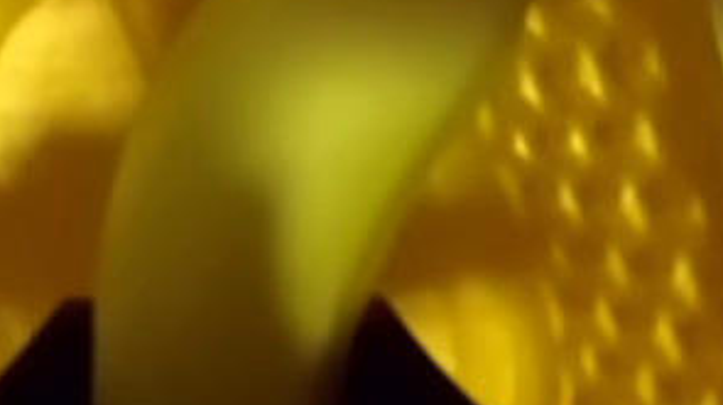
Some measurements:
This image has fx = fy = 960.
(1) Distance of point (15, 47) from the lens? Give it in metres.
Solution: Around 0.219 metres.
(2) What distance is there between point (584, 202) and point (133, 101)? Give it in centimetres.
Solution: I get 10.8 centimetres.
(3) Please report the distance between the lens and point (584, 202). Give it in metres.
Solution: That's 0.198 metres.
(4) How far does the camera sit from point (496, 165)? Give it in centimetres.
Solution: Roughly 22.3 centimetres from the viewpoint.
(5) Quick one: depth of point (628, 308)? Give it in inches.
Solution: The depth is 7.7 inches.
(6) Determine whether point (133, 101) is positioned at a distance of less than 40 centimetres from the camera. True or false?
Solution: true
